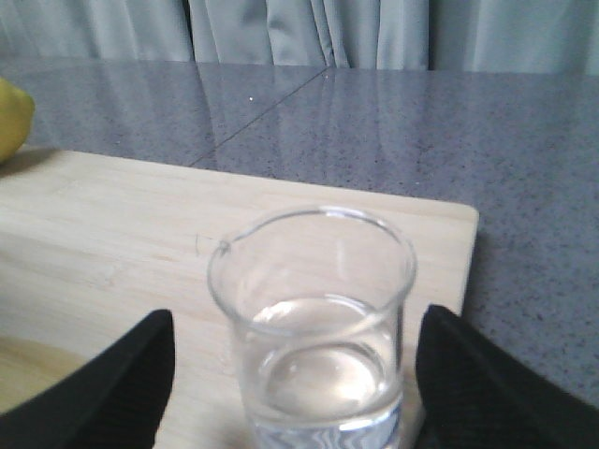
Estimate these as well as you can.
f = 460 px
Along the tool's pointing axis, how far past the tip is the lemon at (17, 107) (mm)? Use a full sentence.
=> The approach-axis offset between the TCP and the lemon at (17, 107) is 219 mm.
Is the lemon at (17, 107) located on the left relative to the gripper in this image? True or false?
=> true
